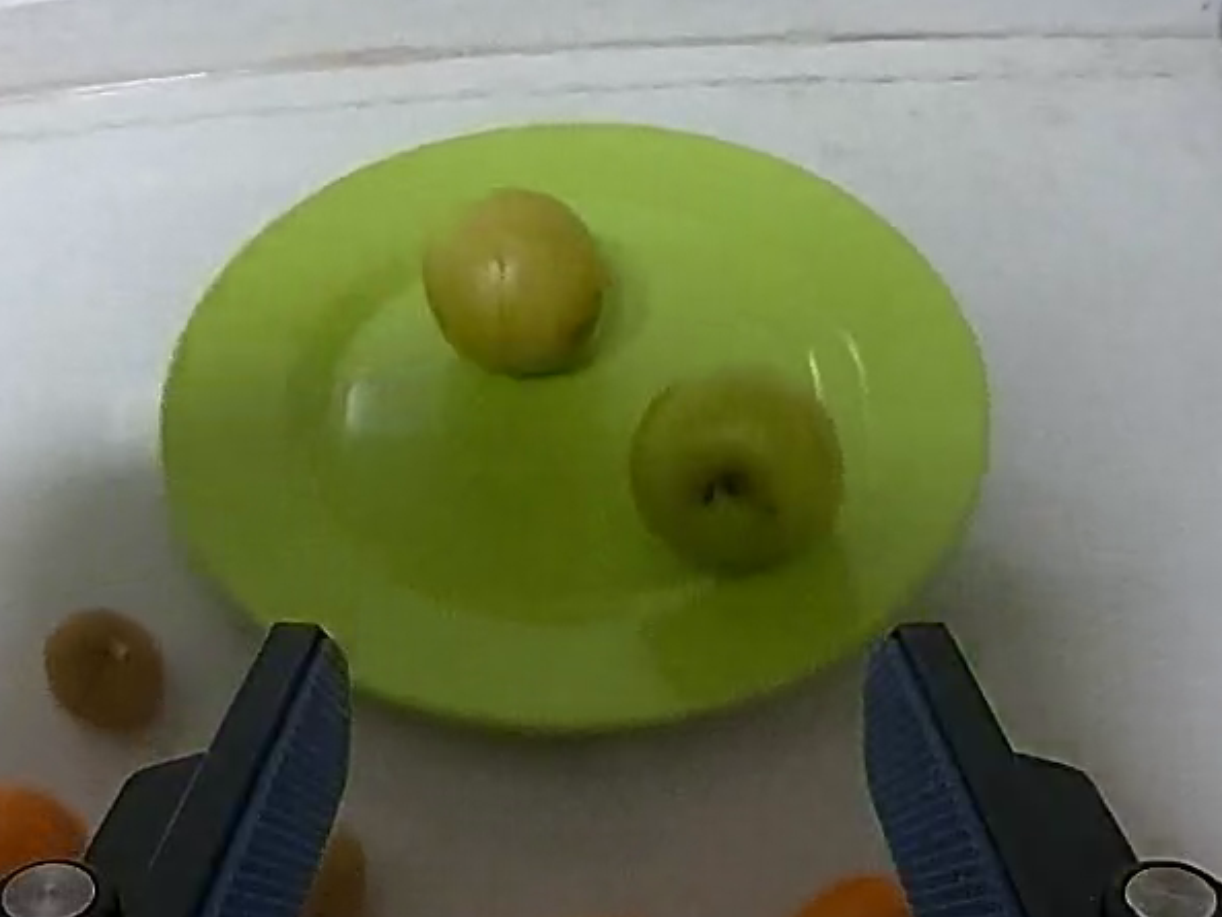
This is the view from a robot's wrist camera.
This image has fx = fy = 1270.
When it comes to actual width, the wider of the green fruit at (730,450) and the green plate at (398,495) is the green plate.
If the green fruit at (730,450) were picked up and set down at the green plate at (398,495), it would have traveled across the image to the left.
